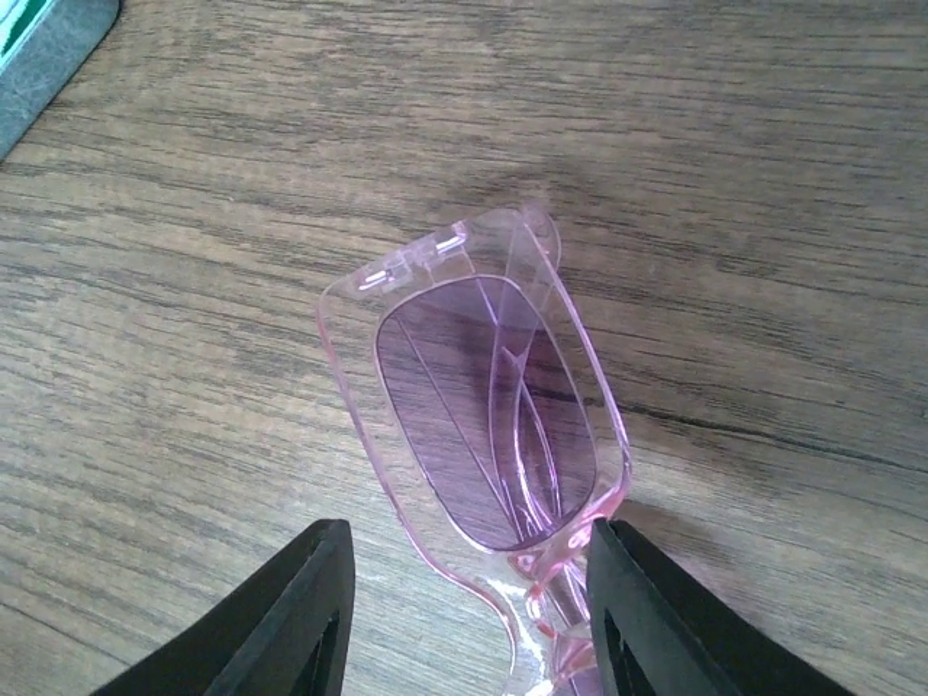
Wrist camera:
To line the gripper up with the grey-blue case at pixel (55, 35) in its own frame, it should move 10.6 cm left and 8.3 cm up.
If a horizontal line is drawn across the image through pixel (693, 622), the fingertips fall above it.
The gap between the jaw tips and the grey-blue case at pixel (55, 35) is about 16.2 cm.
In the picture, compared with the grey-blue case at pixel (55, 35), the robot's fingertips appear lower.
